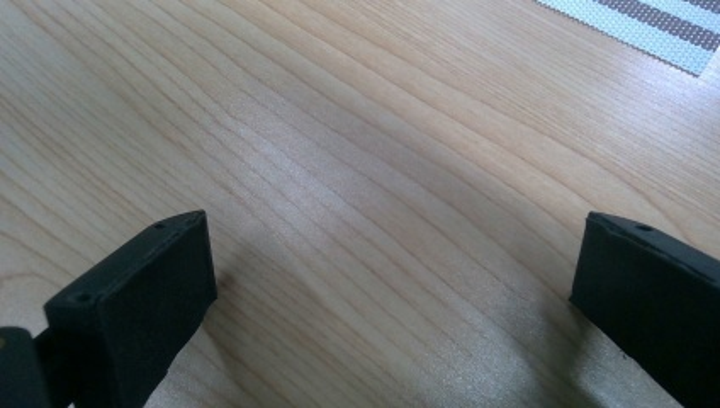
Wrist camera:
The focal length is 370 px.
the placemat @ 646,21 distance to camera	14 centimetres.
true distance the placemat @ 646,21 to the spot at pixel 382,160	12 centimetres.
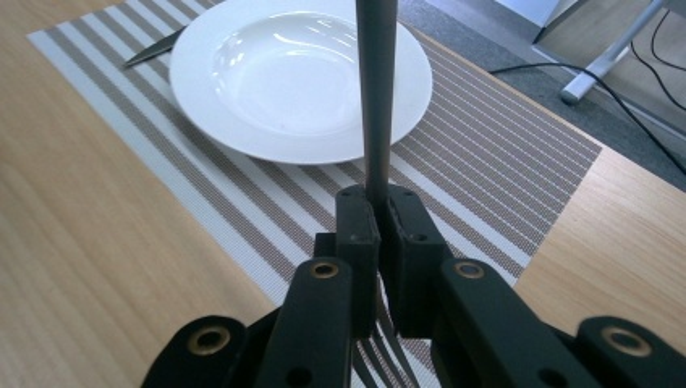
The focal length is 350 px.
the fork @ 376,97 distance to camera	7 centimetres.
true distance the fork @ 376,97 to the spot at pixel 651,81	189 centimetres.
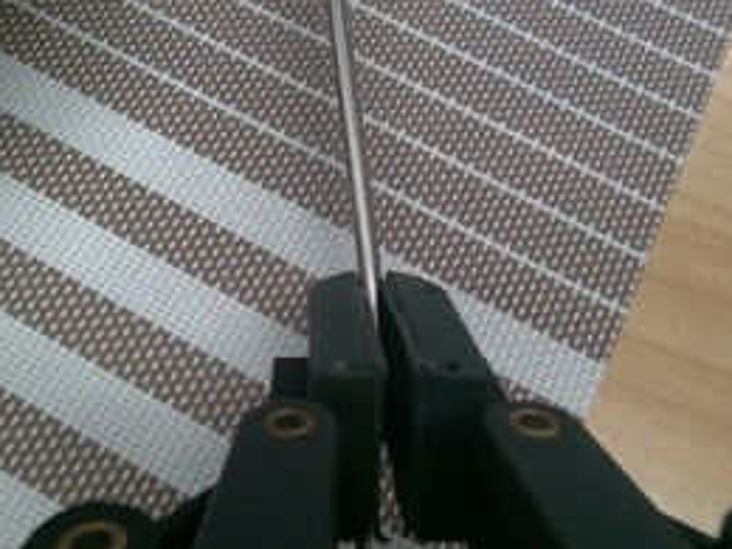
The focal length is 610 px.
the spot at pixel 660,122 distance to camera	14 centimetres.
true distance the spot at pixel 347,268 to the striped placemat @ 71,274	5 centimetres.
